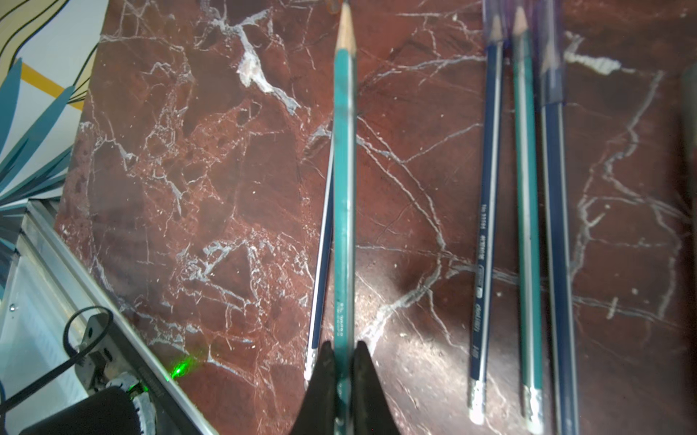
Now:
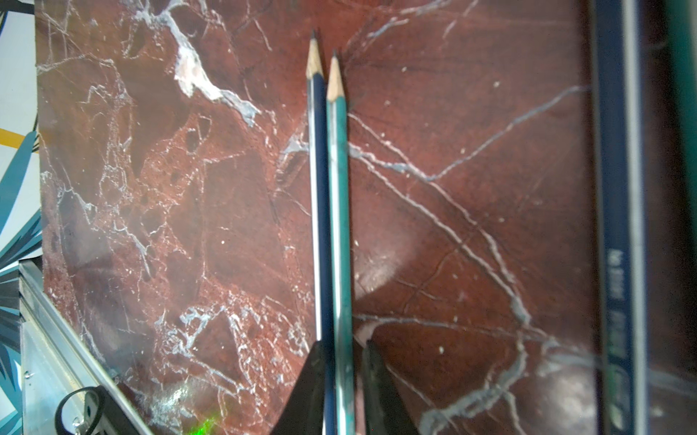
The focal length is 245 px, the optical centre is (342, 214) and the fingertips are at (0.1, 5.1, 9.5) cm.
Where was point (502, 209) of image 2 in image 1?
[437, 182]
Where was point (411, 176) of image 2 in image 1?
[391, 159]
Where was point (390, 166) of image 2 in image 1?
[380, 152]
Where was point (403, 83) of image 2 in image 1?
[393, 106]
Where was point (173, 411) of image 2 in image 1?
[179, 329]
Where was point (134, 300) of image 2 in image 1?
[159, 236]
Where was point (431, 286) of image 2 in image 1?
[394, 226]
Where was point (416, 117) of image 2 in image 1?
[398, 126]
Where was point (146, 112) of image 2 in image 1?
[206, 91]
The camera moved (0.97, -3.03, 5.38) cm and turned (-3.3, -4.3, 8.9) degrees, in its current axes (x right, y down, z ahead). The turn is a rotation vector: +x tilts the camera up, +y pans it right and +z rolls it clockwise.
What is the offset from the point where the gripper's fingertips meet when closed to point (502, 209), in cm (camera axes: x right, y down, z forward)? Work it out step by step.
In image 1: (437, 182)
Lens distortion: small
Without the rotation = (437, 182) rotated by (3.3, 4.3, -8.9) degrees = (452, 150)
Parallax in y = 150 - 209 = -59 px
Pixels from centre = 150 - 214 = -64 px
Depth = (focal length * move down - pixels from centre * move ahead) / parallax = (245 * (-3.03) - (-64) * 5.38) / (-59) = (-742.35 - (-344.32)) / (-59) = -398.03 / (-59) = 6.7 cm
Right of the camera = (x - centre x) * depth / focal length = (502 - 342) * 6.7 / 245 = 4.4 cm
Down from the camera = (y - centre y) * depth / focal length = (209 - 214) * 6.7 / 245 = -0.1 cm
From the fingertips = (right, down, depth) - fingertips = (4.4, -0.1, 6.7) - (0.1, 5.1, 9.5) = (4.3, -5.2, -2.8) cm
Is that point where the fingertips would close? no
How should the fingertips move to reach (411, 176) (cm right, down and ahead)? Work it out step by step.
In image 1: (391, 159)
Lens distortion: small, but non-square pixels can throw off triangulation
Estimated depth ≈ 8.4 cm
Right of the camera = (x - centre x) * depth / focal length = (411 - 342) * 8.4 / 245 = 2.4 cm
Down from the camera = (y - centre y) * depth / focal length = (176 - 214) * 8.4 / 245 = -1.3 cm
From the fingertips = (right, down, depth) - fingertips = (2.4, -1.3, 8.4) - (0.1, 5.1, 9.5) = (2.3, -6.4, -1.1) cm
Is that point where the fingertips would close? no
